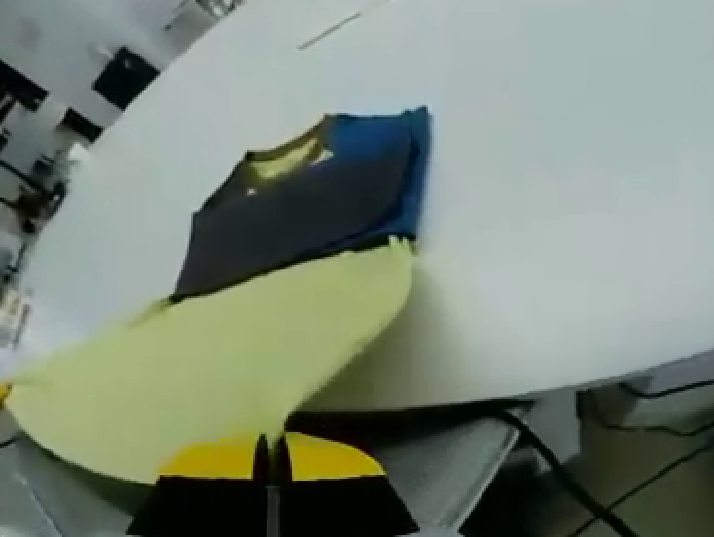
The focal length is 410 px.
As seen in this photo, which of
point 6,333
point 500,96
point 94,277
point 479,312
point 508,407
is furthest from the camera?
point 6,333

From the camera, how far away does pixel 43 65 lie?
2.34 metres

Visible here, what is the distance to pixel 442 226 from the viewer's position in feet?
1.03

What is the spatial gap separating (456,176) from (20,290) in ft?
5.83

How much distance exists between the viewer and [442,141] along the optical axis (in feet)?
1.16

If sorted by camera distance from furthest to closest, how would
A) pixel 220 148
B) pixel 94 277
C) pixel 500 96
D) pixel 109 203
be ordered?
pixel 109 203, pixel 94 277, pixel 220 148, pixel 500 96

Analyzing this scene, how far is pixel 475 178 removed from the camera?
12.44 inches

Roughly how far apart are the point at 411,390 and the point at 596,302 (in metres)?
0.13

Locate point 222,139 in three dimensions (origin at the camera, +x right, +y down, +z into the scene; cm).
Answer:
(-21.6, -21.5, 63.1)

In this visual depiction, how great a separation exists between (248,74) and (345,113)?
38.5cm

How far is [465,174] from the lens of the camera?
323 mm

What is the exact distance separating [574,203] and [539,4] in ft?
0.84

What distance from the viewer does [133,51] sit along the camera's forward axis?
2.44m

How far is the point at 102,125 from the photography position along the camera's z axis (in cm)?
300.4

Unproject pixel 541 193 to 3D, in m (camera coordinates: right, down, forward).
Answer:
(0.136, -0.052, 0.275)

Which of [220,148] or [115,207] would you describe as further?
[115,207]

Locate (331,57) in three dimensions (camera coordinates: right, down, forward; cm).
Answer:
(-2.6, -30.7, 54.6)

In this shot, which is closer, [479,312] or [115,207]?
[479,312]

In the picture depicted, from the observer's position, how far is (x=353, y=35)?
0.54 m

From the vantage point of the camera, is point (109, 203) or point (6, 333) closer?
point (109, 203)

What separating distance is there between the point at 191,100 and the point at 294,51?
1.178 feet

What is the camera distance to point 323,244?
349mm

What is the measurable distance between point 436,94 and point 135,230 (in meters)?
0.60
